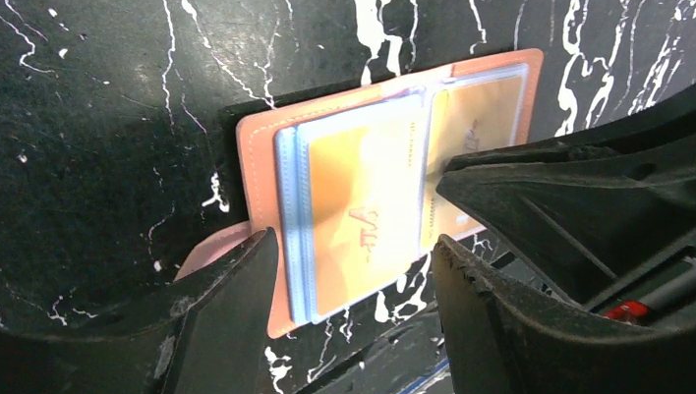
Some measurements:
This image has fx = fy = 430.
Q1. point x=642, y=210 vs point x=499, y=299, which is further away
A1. point x=642, y=210

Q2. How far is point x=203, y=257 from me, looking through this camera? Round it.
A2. 0.15 m

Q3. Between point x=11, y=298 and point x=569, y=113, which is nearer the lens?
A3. point x=11, y=298

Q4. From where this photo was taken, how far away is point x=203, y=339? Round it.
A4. 0.08 m

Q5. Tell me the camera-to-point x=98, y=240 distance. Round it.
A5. 0.13 m

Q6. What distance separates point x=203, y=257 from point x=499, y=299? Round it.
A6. 0.11 m

